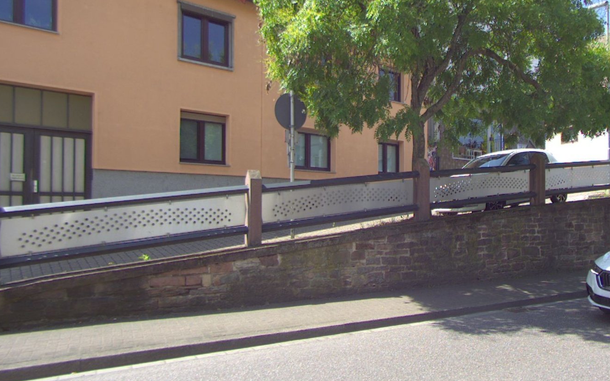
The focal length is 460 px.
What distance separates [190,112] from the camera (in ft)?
40.8

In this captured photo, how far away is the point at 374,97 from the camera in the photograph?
7.24 metres

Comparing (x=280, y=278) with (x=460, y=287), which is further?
(x=460, y=287)

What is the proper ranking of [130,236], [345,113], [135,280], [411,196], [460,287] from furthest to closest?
[411,196], [460,287], [345,113], [130,236], [135,280]

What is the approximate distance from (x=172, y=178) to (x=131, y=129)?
4.81ft

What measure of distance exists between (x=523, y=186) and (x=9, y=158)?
36.3 feet

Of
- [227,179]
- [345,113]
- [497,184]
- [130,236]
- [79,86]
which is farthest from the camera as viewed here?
[227,179]

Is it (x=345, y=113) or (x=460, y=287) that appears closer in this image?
(x=345, y=113)

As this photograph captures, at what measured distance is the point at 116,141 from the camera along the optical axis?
11.3m

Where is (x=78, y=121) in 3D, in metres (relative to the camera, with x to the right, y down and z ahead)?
(-5.11, -1.51, 11.09)

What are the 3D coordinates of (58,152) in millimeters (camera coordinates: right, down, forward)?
(-5404, -797, 10805)

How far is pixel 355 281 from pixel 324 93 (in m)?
2.97

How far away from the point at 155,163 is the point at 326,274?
6.38 metres

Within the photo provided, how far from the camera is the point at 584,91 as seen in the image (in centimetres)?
779

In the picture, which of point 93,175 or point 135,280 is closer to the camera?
point 135,280

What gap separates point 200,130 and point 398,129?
690cm

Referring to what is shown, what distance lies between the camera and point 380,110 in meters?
7.17

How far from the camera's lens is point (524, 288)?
300 inches

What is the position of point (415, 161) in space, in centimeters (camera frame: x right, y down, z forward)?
(205, -51, 830)

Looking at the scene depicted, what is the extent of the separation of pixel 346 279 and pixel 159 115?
6959 mm

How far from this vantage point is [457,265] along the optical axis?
8182 mm

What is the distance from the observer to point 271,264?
6.75 meters

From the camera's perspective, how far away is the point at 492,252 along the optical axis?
8.54 m
